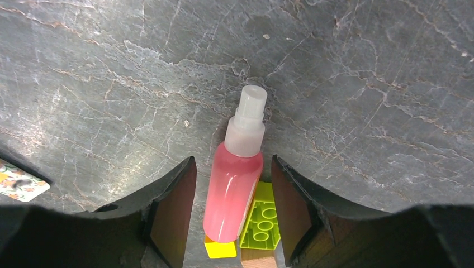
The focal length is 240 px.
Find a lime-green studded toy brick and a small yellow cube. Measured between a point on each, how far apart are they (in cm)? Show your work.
Lime-green studded toy brick: at (260, 231), depth ~ 19.8 cm
Small yellow cube: at (219, 250), depth ~ 20.7 cm
Offset in the image plane ~ 4.0 cm
Depth offset = 20.7 - 19.8 = 0.9 cm
Straight-line distance = sqrt(offset in the image plane**2 + depth offset**2) = sqrt(4.0**2 + 0.9**2) = 4.1 cm
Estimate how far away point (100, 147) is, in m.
0.173
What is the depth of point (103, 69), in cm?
14.0
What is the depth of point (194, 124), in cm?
16.2
